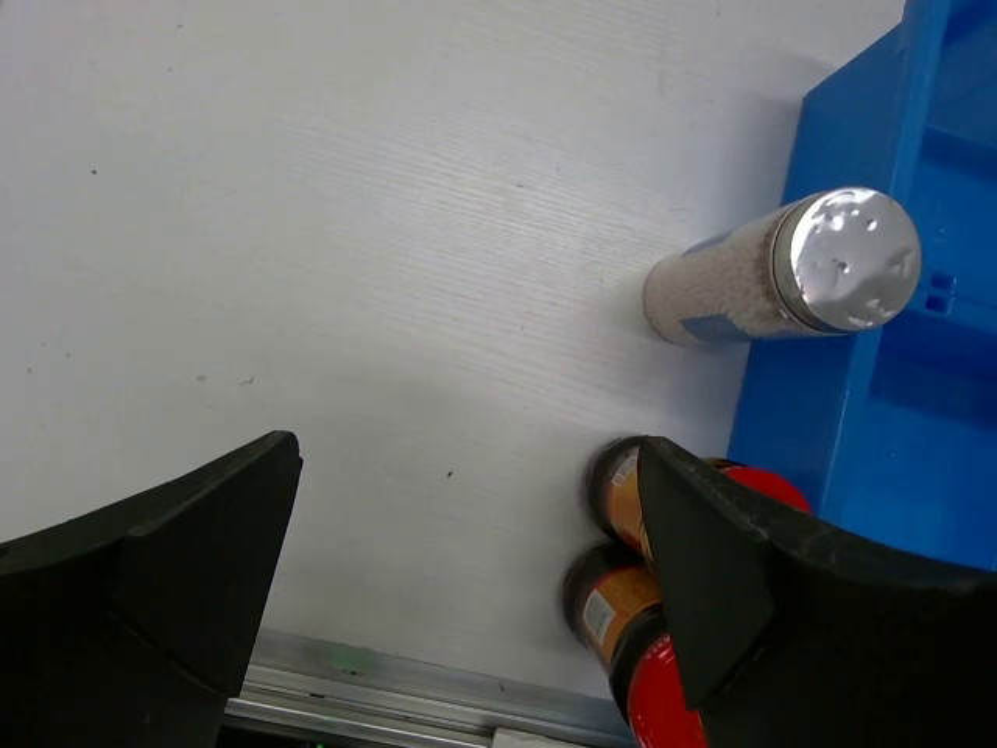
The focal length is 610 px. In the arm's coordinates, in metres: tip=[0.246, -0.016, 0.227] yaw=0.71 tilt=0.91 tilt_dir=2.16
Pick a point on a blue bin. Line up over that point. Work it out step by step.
Blue bin: pixel (877, 419)
Going straight down, the gripper lands at: (424, 412)
Offset right in the picture ≈ 0.298 m
Offset up in the picture ≈ -0.005 m
Picture right, in the arm's axes = (cos(yaw), sin(yaw)) = (cos(0.71), sin(0.71)) = (0.758, 0.652)
Picture up, in the arm's axes = (-sin(yaw), cos(yaw)) = (-0.652, 0.758)
Move = offset right × picture right + offset up × picture up = 0.298 × (0.758, 0.652) + (-0.005) × (-0.652, 0.758) = (0.229, 0.191) m
Goal = tip + move = (0.246, -0.016) + (0.229, 0.191) = (0.475, 0.175) m
Distance to move = √(0.229² + 0.191²) = 0.298 m
Lined up before the move (within 0.02 m)? 0.298 ≥ 0.02, so no
